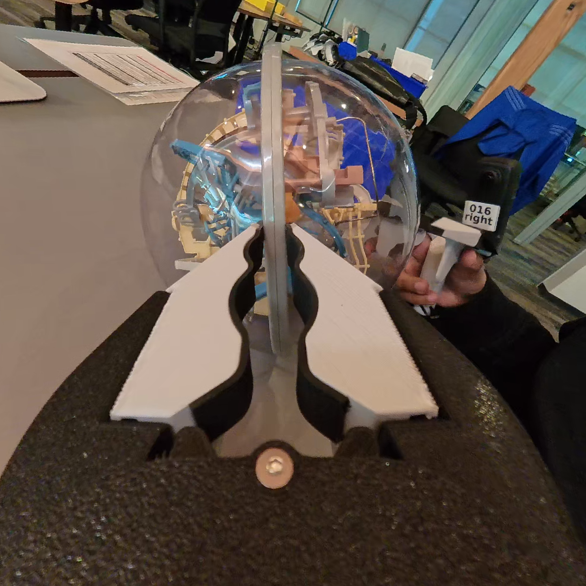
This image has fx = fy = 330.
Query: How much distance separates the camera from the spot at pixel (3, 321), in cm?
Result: 20 cm.
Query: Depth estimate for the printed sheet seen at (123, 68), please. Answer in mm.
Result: 556 mm.
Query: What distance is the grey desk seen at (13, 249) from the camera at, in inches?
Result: 9 in.
